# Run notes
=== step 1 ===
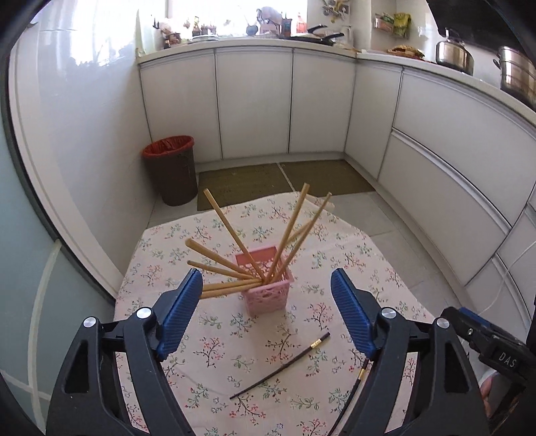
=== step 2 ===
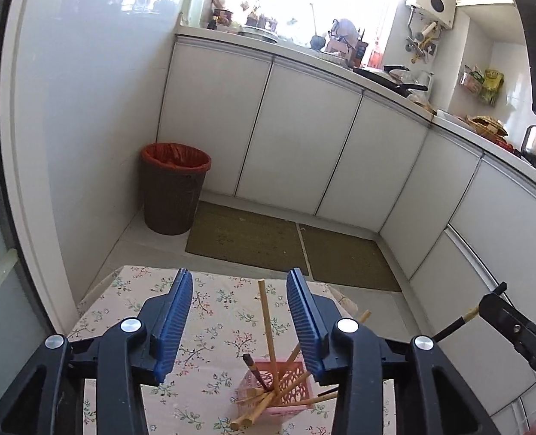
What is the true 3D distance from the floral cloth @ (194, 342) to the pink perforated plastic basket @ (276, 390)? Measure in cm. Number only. 16.9
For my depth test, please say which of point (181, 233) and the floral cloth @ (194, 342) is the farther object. point (181, 233)
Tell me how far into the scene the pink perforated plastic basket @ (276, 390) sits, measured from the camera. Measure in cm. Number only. 29.3
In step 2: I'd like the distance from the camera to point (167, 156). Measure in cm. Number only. 100.2
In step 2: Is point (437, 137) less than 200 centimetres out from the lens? Yes.
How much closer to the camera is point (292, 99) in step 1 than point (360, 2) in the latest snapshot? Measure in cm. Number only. 24.0
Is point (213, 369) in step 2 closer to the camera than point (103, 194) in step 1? Yes.
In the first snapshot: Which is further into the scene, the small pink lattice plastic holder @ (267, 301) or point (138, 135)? point (138, 135)
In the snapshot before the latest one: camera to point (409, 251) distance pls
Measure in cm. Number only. 77.2
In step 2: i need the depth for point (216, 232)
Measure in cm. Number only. 110.5
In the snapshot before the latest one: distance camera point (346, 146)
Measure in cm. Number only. 128.9
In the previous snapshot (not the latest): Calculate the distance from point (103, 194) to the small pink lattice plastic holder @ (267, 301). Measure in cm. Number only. 61.7
